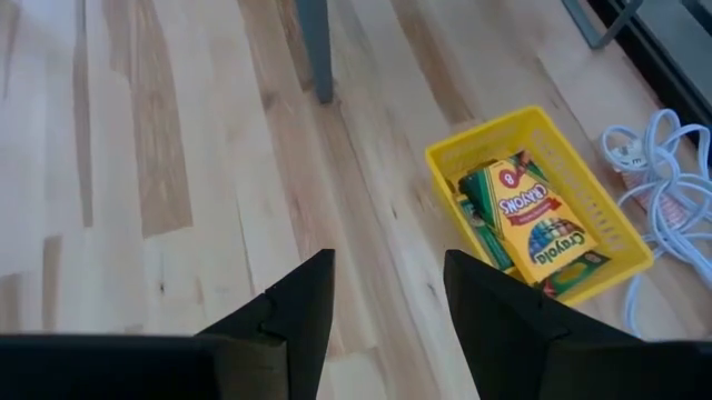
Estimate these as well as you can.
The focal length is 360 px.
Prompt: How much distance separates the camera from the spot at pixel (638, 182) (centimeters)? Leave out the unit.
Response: 32.9

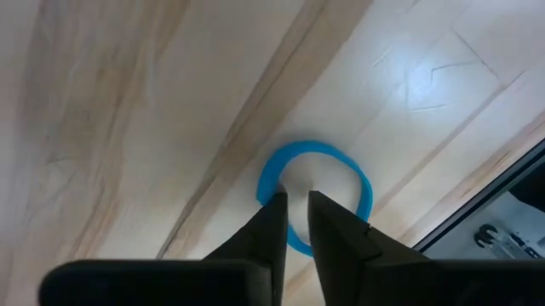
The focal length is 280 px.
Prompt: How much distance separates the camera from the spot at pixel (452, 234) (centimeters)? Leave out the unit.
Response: 16.5

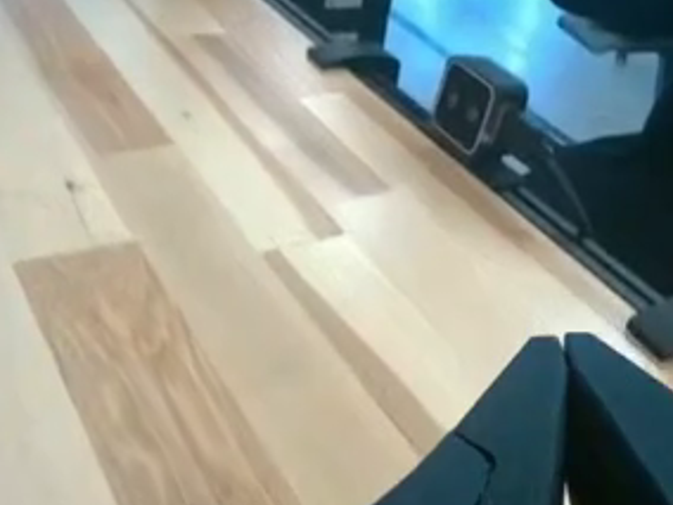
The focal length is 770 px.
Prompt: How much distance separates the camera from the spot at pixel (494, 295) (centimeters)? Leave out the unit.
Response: 34.9

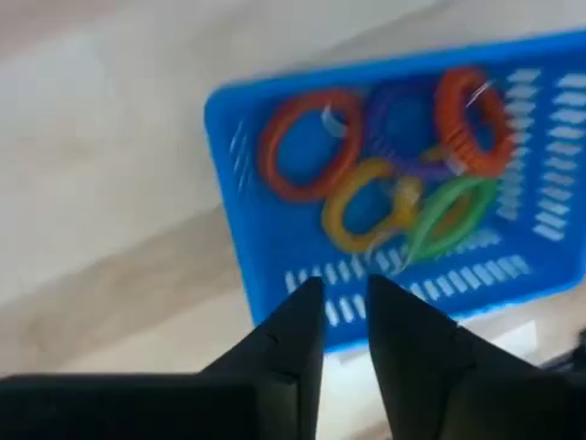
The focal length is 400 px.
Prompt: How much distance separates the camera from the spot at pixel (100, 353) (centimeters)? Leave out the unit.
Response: 21.8

